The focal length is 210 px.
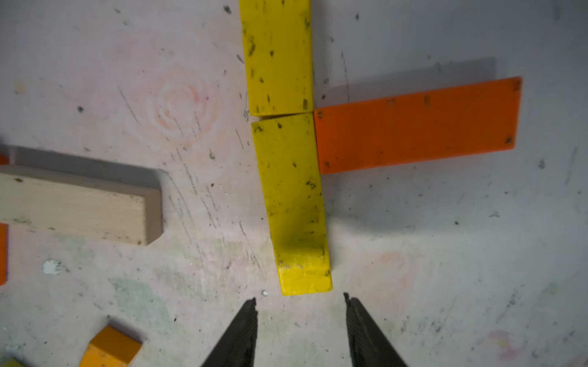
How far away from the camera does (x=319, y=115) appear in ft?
0.309

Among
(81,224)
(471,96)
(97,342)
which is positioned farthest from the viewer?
(97,342)

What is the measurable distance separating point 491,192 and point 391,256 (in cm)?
6.2

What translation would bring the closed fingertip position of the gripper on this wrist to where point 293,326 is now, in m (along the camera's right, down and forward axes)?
(-0.002, 0.036, 0.045)

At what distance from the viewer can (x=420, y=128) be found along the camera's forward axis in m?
0.094

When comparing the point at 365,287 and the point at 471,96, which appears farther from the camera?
the point at 365,287

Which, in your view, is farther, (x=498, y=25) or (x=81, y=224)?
(x=81, y=224)

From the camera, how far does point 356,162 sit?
10.0cm

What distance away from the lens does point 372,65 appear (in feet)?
0.329

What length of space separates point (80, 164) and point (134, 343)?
12.1 cm

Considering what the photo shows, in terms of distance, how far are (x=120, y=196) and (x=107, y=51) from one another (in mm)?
71

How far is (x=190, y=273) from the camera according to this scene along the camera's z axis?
0.446 ft

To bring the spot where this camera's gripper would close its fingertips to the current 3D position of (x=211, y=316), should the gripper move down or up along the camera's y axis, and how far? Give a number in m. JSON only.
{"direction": "down", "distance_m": 0.031}

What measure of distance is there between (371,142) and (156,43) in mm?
117

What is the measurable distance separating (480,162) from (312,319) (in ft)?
0.431

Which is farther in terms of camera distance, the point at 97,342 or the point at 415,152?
the point at 97,342

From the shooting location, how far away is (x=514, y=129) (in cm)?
9.1

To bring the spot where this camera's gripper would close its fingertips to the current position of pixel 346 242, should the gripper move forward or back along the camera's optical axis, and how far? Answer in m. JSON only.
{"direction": "forward", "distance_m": 0.029}

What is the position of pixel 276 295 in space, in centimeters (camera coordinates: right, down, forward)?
(-1.3, 6.5, 13.6)

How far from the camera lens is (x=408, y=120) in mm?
94

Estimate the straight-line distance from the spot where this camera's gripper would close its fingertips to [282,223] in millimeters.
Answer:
37

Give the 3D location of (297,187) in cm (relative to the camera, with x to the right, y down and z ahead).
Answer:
(0.1, -0.1, 10.4)

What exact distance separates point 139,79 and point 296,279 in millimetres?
132

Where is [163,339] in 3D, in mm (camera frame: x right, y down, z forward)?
(-97, 102, 150)

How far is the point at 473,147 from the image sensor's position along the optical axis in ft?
0.309

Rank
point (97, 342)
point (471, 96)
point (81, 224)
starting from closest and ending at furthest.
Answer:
point (471, 96)
point (81, 224)
point (97, 342)

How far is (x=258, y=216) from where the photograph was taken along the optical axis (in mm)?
124
